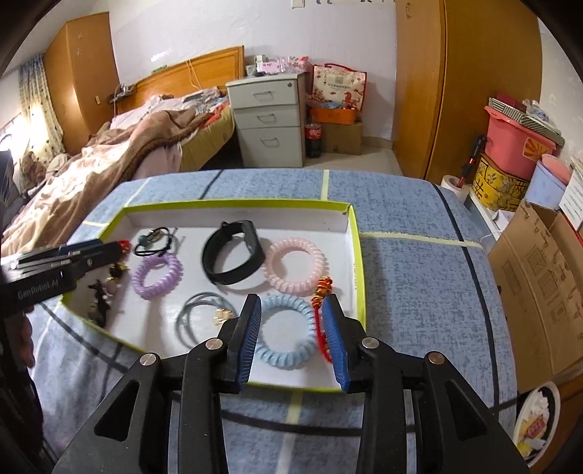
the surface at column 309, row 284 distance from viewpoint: 168 millimeters
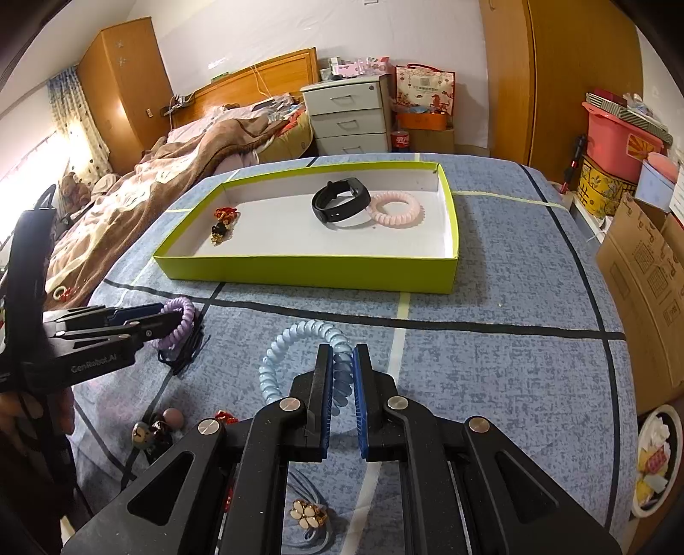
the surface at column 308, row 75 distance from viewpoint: 1245 millimeters
